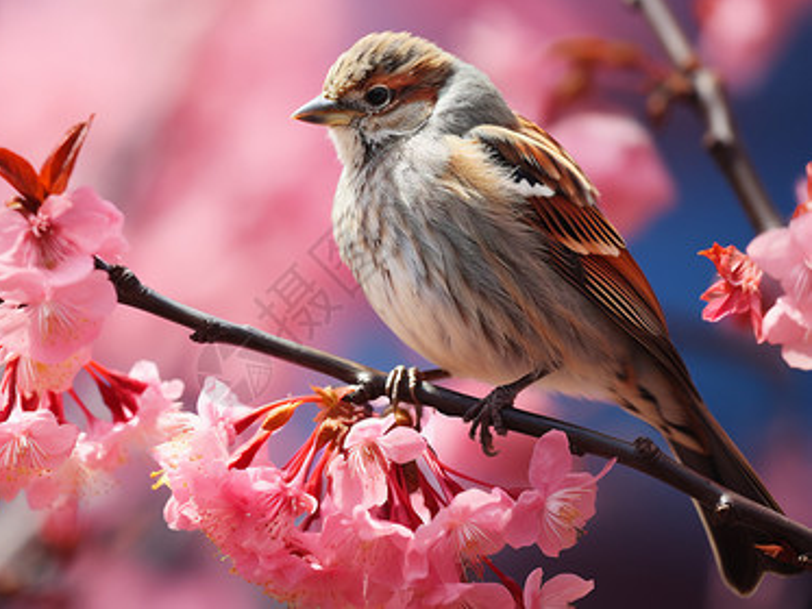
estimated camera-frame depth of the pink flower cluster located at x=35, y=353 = 25 cm
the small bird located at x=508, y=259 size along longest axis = 14 cm
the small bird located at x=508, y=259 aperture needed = 5 cm
